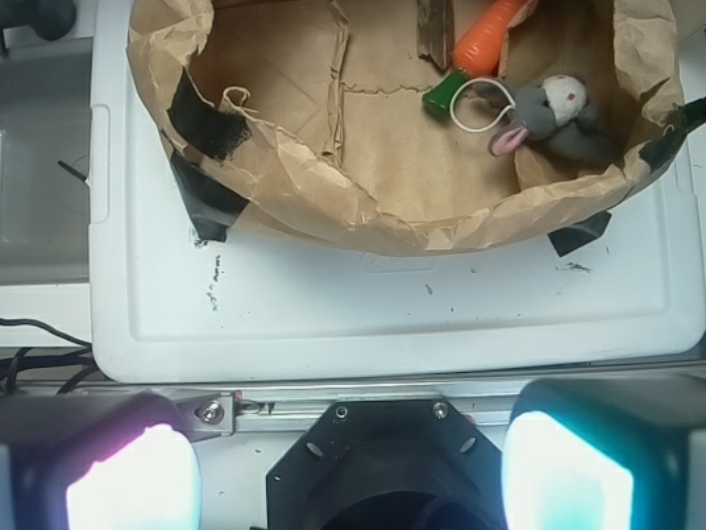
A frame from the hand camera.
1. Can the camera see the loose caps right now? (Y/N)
N.
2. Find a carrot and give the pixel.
494,36
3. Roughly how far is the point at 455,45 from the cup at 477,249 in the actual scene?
Cup not found.
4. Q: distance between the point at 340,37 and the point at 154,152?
5.7 inches.
